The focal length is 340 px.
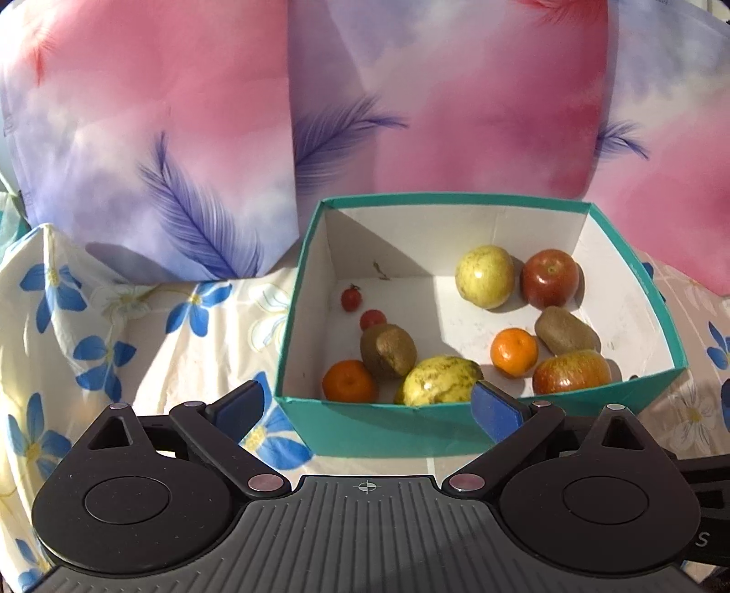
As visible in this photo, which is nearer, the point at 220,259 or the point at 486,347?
the point at 486,347

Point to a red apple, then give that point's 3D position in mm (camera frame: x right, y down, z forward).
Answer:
(550, 278), at (189, -22, 312)

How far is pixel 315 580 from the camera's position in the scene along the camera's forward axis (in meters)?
0.037

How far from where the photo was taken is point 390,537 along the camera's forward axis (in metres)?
0.047

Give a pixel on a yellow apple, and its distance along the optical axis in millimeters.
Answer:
(485, 274), 311 millimeters

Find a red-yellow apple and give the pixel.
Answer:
(571,373)

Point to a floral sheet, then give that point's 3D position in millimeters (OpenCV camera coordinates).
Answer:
[137,329], at (-292, 36, 367)

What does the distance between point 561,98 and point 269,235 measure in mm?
395

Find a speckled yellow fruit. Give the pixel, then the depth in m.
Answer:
[440, 381], 0.233 m

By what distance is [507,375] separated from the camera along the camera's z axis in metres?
0.279

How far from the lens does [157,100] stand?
26.2 centimetres

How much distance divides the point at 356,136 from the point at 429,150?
0.088m

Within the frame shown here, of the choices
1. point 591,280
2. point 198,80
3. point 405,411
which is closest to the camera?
point 405,411

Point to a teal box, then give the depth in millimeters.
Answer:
(393, 434), 200 millimeters

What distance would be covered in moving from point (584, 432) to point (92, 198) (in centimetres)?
49.1

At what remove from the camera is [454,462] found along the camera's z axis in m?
0.245

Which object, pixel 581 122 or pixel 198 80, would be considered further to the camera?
pixel 581 122

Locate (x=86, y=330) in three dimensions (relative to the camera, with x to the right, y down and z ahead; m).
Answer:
(-0.309, 0.033, 0.284)

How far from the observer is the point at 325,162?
14.41 inches

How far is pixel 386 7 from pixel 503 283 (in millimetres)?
306

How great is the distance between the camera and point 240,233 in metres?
0.371

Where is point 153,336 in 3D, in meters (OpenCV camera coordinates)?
(-0.257, 0.043, 0.357)

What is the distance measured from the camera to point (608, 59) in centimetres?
26.9
